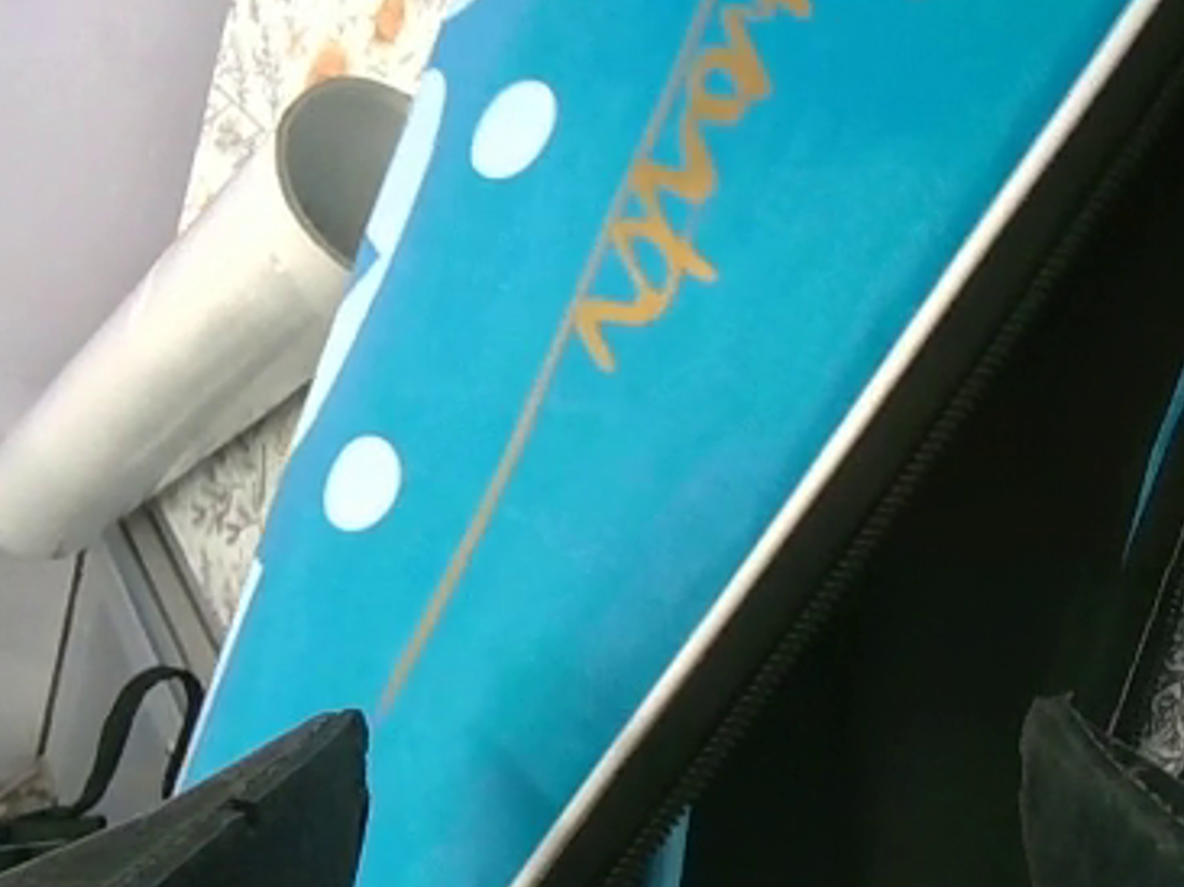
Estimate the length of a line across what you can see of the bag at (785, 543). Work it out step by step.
True size ~ 15.8 cm
Edges: (306, 409), (1159, 648)
Size in the image = sqrt((1159 - 306)**2 + (648 - 409)**2) = 886 px
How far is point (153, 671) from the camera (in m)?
0.511
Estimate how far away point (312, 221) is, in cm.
36.5
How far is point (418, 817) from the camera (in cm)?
18.4
